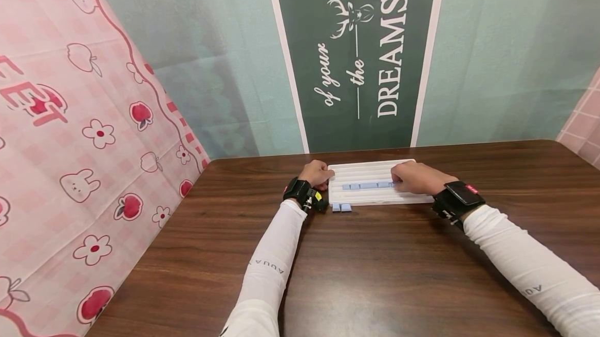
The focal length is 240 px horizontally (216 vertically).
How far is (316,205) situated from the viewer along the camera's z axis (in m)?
0.546

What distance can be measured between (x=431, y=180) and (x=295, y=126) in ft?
1.326

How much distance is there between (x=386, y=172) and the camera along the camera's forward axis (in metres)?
0.616

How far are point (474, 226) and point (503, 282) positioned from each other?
0.105 m

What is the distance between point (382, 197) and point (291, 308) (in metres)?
0.318

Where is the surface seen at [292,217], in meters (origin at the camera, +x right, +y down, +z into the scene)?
(-0.016, 0.110, 0.472)

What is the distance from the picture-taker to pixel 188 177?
721 millimetres

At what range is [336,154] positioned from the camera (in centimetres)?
74.6

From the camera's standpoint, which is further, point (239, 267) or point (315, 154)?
point (315, 154)

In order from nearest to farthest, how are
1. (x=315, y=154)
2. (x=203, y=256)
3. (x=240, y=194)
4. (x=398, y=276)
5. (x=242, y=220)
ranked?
(x=398, y=276)
(x=203, y=256)
(x=242, y=220)
(x=240, y=194)
(x=315, y=154)

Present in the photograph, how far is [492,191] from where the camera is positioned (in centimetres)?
53.3

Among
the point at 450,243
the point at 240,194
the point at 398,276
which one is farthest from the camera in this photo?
the point at 240,194

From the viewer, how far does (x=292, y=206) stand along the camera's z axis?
19.27 inches

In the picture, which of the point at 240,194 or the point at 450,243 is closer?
the point at 450,243

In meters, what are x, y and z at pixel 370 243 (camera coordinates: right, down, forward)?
(0.138, 0.165, 0.470)

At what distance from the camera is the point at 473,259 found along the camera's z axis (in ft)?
1.372

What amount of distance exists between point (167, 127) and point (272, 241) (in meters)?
0.477

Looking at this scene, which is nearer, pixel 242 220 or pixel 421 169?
pixel 421 169

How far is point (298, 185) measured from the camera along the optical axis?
0.513 metres

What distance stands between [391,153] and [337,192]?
0.816 ft

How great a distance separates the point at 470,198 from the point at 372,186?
21.4 cm

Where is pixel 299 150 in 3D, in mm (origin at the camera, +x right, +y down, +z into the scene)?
(-3, -63, 767)

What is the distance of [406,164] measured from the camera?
504 millimetres
